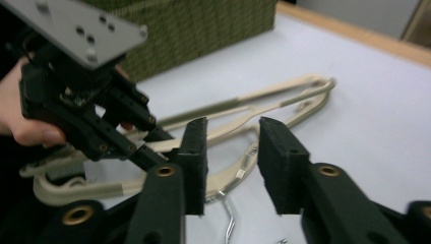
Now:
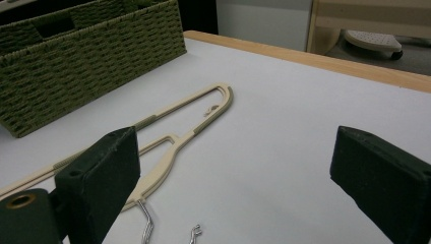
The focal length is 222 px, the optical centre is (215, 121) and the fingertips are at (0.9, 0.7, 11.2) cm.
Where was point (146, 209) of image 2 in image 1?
[228, 204]
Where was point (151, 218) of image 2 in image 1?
[233, 215]
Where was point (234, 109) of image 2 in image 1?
[329, 110]
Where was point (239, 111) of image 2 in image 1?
[335, 114]
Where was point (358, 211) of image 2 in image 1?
out of view
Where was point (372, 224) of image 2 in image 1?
out of view
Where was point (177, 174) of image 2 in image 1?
[258, 174]
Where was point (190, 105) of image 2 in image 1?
[279, 95]
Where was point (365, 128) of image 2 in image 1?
out of view
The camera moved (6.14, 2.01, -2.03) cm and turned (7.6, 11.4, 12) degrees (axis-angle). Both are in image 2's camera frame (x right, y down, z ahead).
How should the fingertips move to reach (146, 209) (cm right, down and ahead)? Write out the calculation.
Match in image 1: (228, 204)
Lens distortion: small
With the camera's turn undone = (228, 204) rotated by (-7.6, -11.4, -12) degrees = (205, 239)
Shift in x = 205 - 146 = 59 px
Pixels from centre = 205 - 215 = -10 px
Depth = (focal length · move right - pixels from centre · move ahead) / shift = (222 · 6.14 - (-10) · (-2.03)) / 59 = (1363.08 - 20.3) / 59 = 1342.78 / 59 = 22.8 cm
Right of the camera = (x - centre x) · depth / focal length = (146 - 215) · 22.8 / 222 = -7.1 cm
Down from the camera = (y - centre y) · depth / focal length = (209 - 121) · 22.8 / 222 = 9.0 cm
Offset = (right, down, depth) - fingertips = (-7.1, 9.0, 22.8) - (0.9, 0.7, 11.2) = (-8.0, 8.3, 11.6) cm
Between the fingers? no
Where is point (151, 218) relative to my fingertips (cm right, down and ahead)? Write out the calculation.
Match in image 1: (233, 215)
Lens distortion: small
With the camera's turn undone = (233, 215) rotated by (-7.6, -11.4, -12) degrees = (212, 250)
Shift in x = 212 - 151 = 61 px
Pixels from centre = 212 - 215 = -3 px
Depth = (focal length · move right - pixels from centre · move ahead) / shift = (222 · 6.14 - (-3) · (-2.03)) / 61 = (1363.08 - 6.09) / 61 = 1356.99 / 61 = 22.2 cm
Right of the camera ≈ -6.3 cm
Down from the camera ≈ 9.8 cm
Offset = (right, down, depth) - fingertips = (-6.3, 9.8, 22.2) - (0.9, 0.7, 11.2) = (-7.2, 9.1, 11.0) cm
Between the fingers? no
